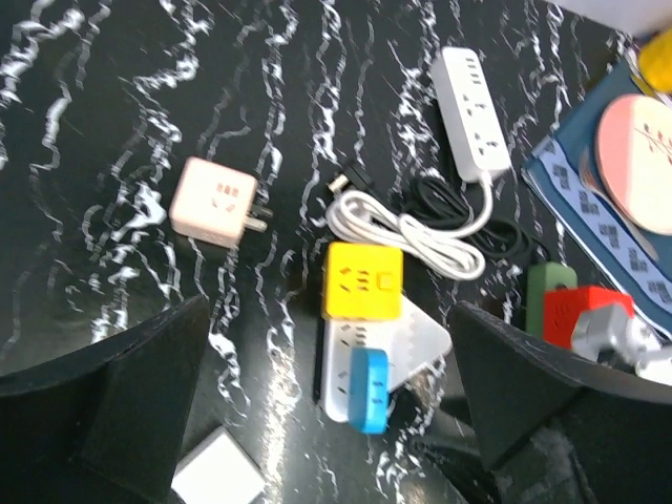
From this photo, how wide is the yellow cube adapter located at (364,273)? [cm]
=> 6.1 centimetres
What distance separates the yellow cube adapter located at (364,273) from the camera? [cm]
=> 32.8 centimetres
